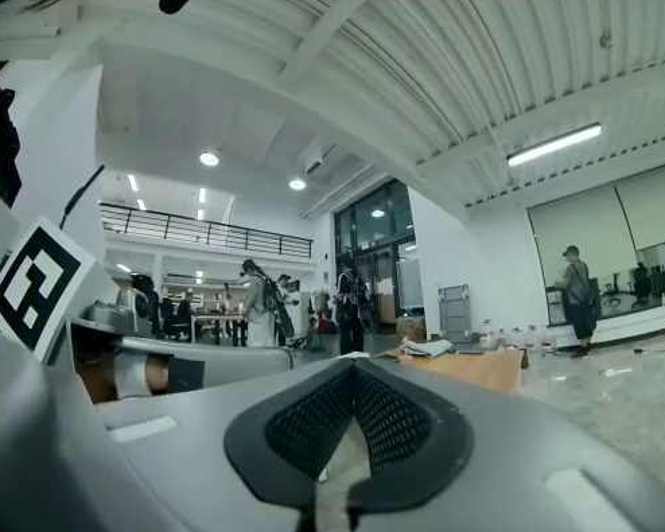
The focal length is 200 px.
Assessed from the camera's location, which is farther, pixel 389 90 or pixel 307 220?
pixel 307 220

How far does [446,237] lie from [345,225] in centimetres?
371.6

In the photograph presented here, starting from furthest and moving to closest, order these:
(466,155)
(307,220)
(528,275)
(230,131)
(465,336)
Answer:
(307,220), (230,131), (465,336), (528,275), (466,155)

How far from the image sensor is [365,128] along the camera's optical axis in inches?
66.70

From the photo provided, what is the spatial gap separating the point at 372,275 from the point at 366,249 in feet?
2.523

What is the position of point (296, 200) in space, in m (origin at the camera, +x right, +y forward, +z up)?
(-1.326, 7.245, 2.396)

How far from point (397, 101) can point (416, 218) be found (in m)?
3.139

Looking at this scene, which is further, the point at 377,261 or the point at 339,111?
the point at 377,261

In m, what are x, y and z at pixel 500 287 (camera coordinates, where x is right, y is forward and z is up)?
(2.802, 2.775, -0.382)

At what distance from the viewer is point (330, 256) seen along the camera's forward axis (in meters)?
6.665

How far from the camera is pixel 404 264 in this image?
187.69 inches

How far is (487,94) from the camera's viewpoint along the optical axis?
3.776 feet

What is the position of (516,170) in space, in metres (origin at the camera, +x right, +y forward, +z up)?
(2.561, 2.049, 1.360)

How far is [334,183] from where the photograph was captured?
6.180m

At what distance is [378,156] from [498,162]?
170.4 centimetres

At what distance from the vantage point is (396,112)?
5.083 ft

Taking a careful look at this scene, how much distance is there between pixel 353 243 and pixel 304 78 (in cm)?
521.8

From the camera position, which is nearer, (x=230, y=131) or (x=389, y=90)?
(x=389, y=90)

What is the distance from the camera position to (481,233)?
3102 millimetres

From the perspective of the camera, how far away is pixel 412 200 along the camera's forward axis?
14.331ft

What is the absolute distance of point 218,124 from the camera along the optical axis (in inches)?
157.79

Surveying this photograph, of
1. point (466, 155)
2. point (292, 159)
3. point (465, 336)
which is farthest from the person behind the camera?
point (292, 159)

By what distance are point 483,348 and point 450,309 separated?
95.1 centimetres
